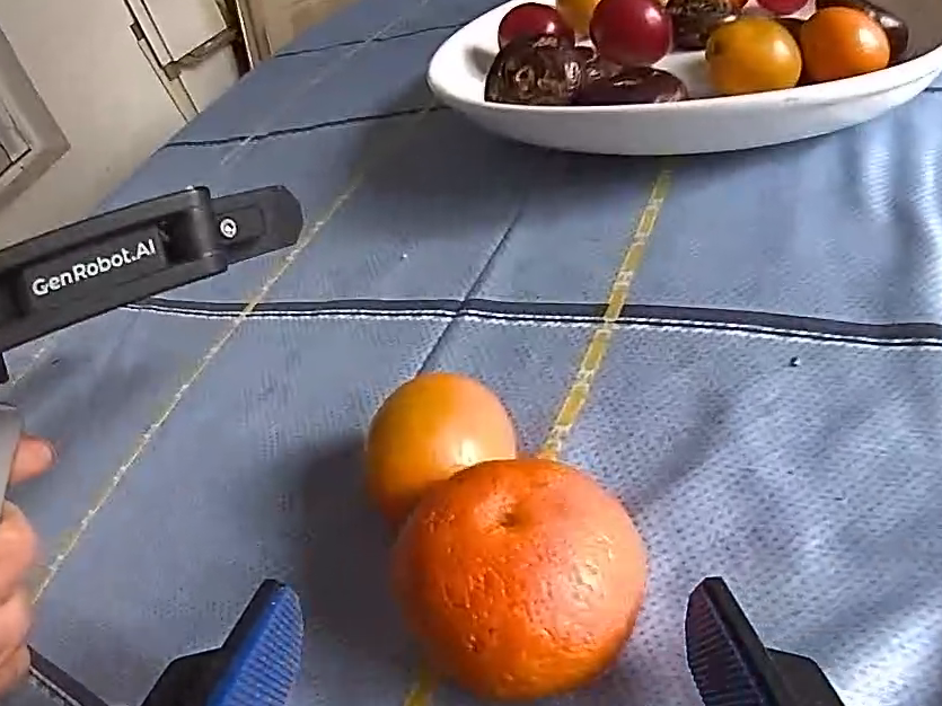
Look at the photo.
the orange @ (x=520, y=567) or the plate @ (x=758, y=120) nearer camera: the orange
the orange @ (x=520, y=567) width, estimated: 4.3 cm
